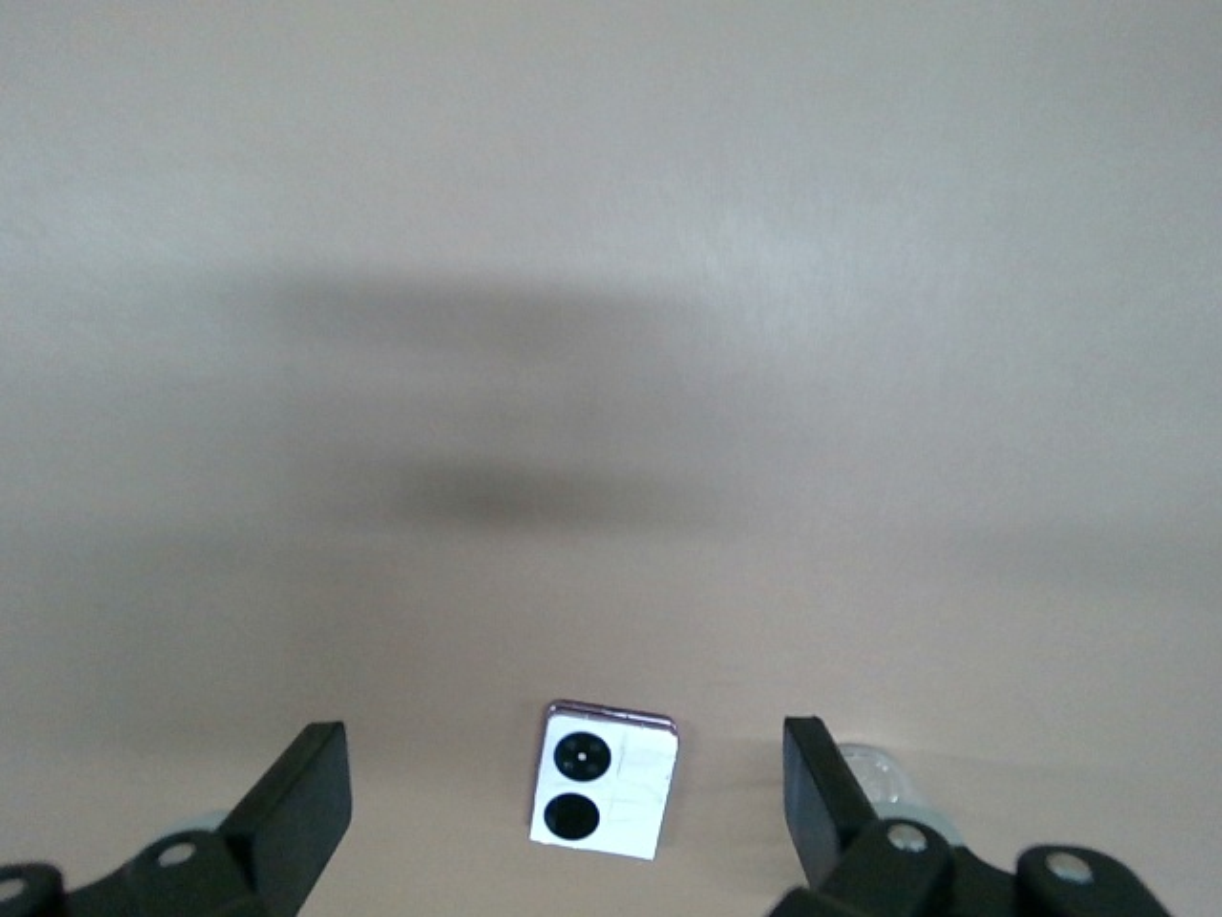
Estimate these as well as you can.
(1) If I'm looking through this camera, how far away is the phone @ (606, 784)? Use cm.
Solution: Roughly 41.6 cm.
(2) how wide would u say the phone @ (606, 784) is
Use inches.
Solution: Roughly 3.0 in.
